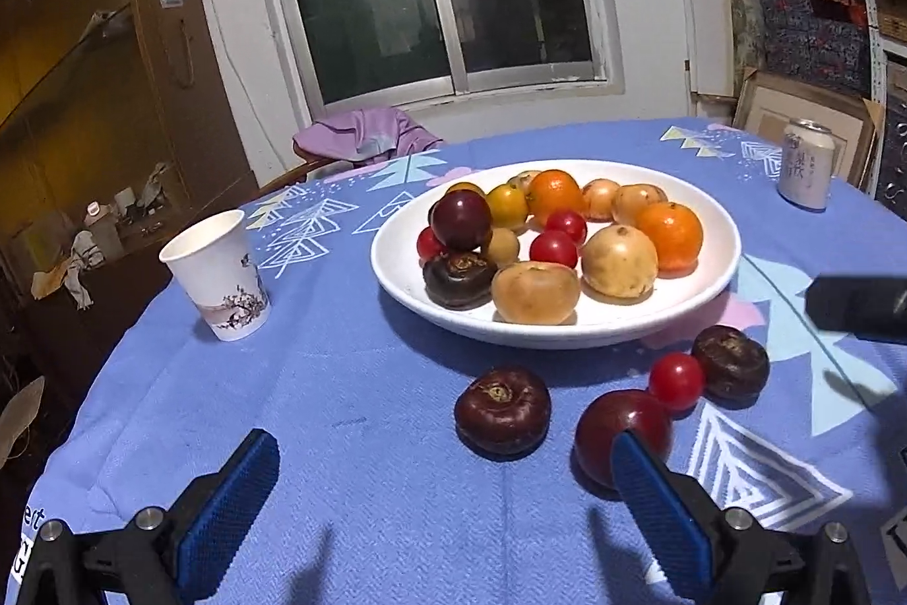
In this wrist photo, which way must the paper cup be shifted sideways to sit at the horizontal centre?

right

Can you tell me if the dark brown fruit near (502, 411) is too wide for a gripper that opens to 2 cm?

Yes

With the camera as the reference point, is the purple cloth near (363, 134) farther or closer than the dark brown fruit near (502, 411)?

farther

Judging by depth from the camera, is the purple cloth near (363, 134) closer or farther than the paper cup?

farther

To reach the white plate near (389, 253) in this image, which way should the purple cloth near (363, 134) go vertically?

down

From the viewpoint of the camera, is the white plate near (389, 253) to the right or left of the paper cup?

right

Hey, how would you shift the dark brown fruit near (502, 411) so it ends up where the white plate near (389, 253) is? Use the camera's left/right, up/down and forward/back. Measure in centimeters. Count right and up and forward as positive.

(-6.3, 8.5, 11.7)

